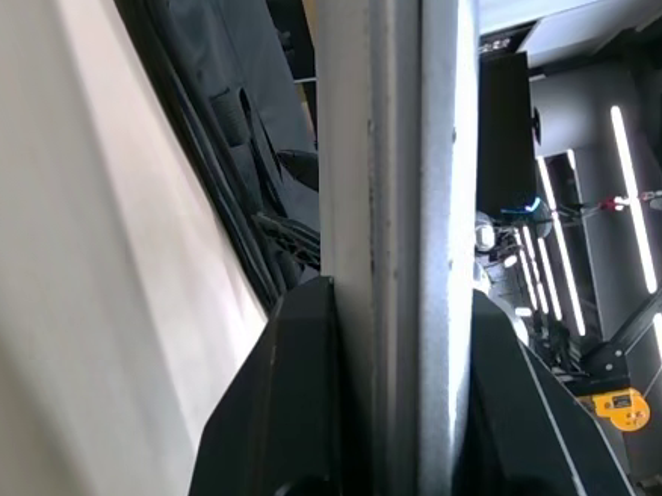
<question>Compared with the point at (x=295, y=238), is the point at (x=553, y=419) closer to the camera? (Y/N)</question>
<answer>Y</answer>
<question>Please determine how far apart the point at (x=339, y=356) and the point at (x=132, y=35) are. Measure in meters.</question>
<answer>0.299 m</answer>
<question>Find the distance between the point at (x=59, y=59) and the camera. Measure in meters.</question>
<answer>0.237 m</answer>
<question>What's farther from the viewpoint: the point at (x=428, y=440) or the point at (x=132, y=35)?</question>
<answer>The point at (x=132, y=35)</answer>
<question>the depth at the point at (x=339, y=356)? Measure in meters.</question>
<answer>0.075 m</answer>
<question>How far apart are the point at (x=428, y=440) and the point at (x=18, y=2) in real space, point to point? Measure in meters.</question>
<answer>0.231 m</answer>
